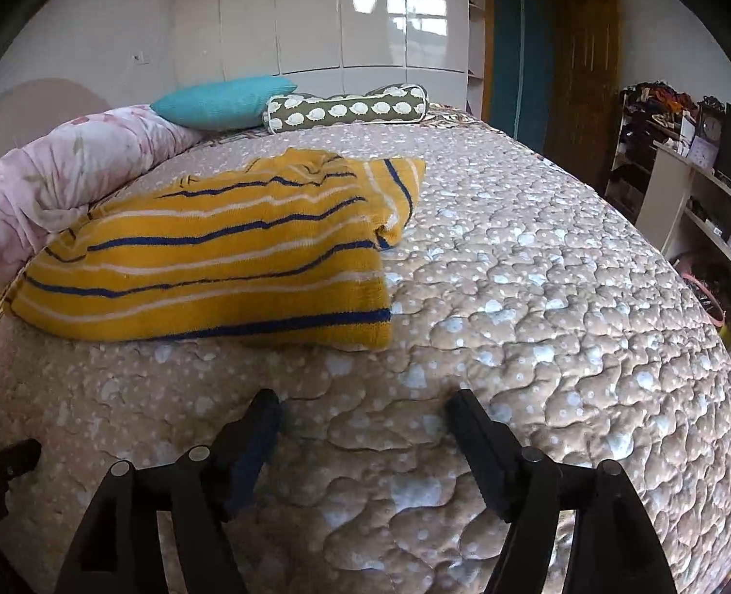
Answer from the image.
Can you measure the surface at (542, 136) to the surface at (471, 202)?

331.8 cm

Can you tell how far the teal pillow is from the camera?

Somewhere near 60.9 cm.

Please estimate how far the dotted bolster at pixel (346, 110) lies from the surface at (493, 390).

Around 72.0 cm.

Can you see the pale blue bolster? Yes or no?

no

